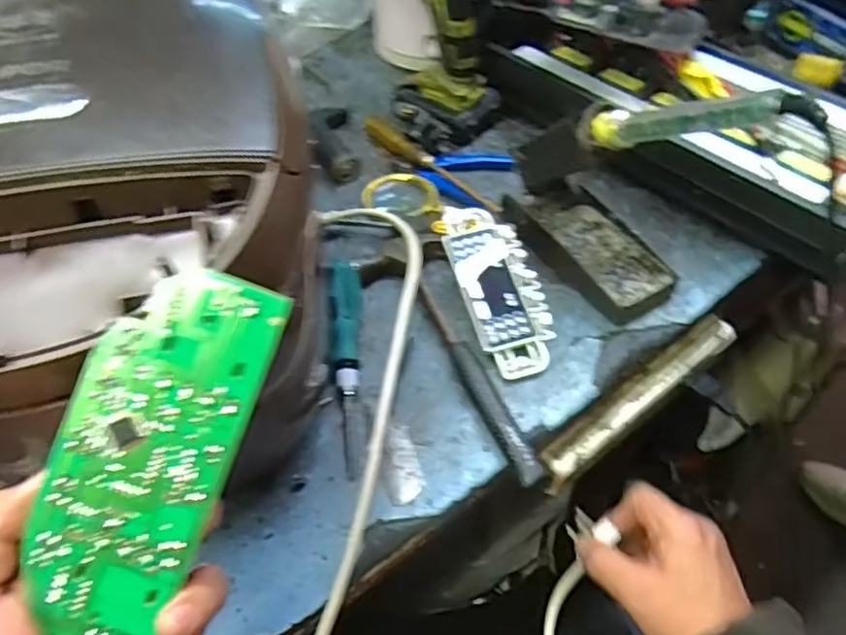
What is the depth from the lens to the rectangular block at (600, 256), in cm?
56.0
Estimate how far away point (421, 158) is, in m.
0.643
